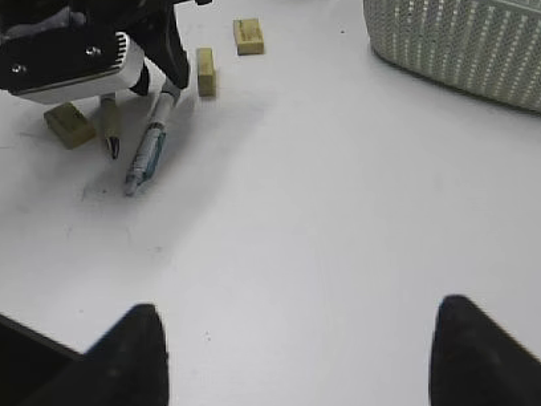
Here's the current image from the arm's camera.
In the wrist camera frame, the gripper points at the basket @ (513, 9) by going up.
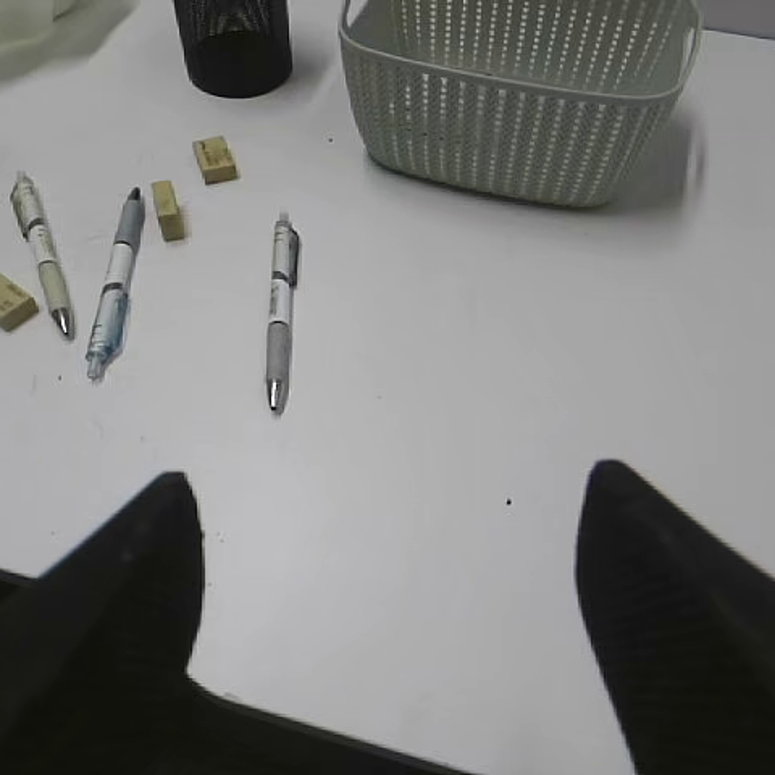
In the wrist camera frame, the gripper points at the basket @ (533, 100) by going up.
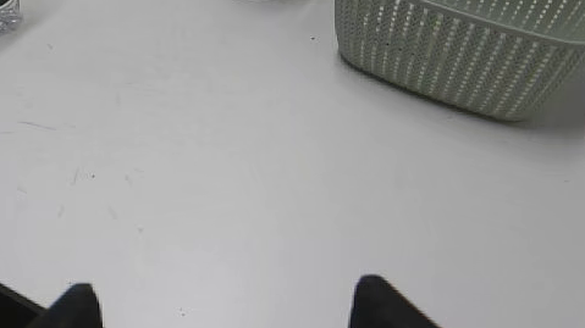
In the wrist camera frame, the gripper points at the basket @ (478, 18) by going up.
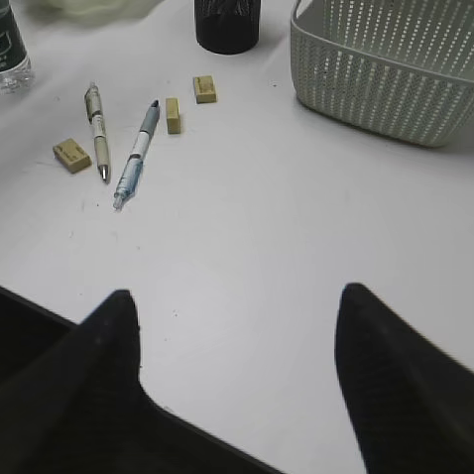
In the wrist camera frame, the gripper points at the basket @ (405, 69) by going up.
